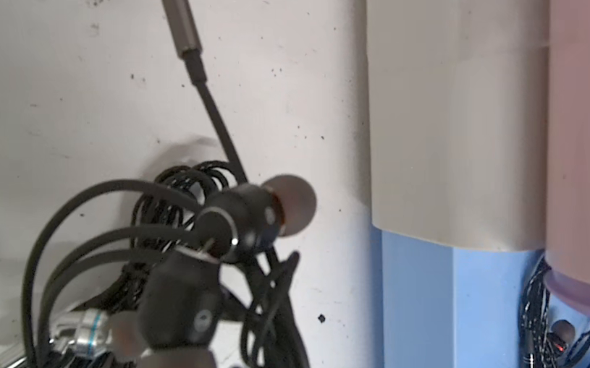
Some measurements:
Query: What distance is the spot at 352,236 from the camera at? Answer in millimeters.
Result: 205 mm
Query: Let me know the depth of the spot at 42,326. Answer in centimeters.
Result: 13.1 cm
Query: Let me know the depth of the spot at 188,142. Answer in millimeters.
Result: 164 mm
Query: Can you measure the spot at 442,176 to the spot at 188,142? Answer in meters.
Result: 0.084 m
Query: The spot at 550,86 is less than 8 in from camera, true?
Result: Yes
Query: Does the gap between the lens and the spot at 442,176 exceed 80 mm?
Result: Yes
